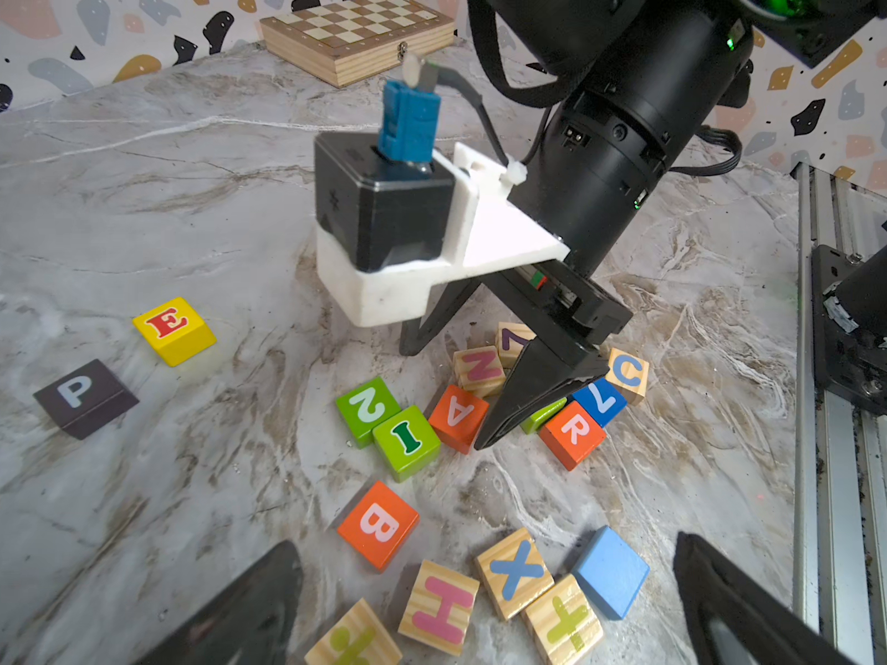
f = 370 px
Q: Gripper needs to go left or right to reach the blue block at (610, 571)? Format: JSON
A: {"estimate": "right"}
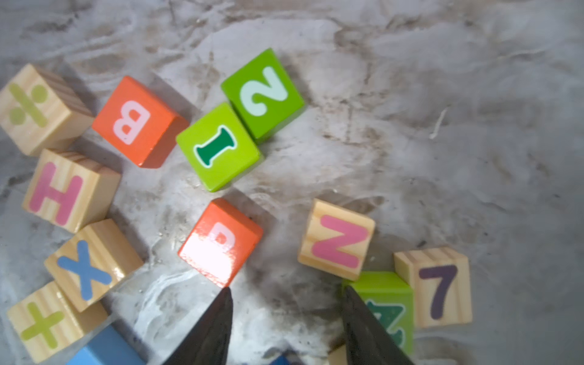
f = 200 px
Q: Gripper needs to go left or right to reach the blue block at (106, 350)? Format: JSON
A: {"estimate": "left"}
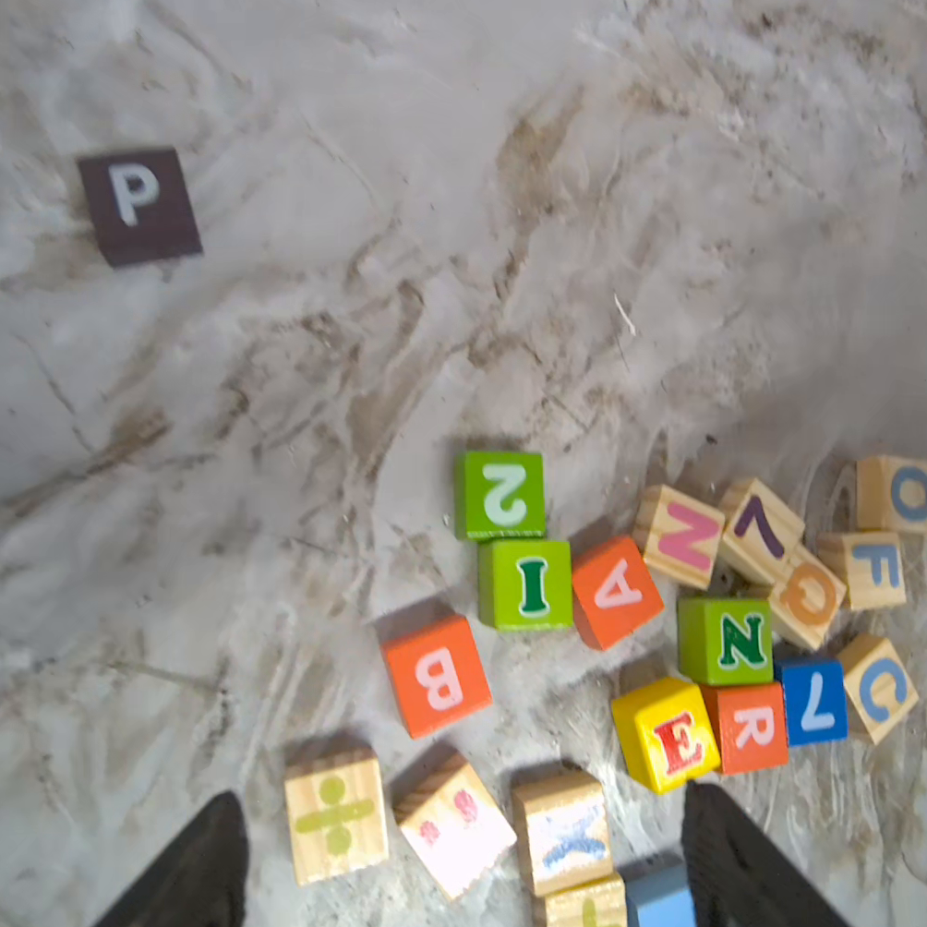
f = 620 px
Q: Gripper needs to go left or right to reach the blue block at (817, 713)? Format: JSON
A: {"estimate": "right"}
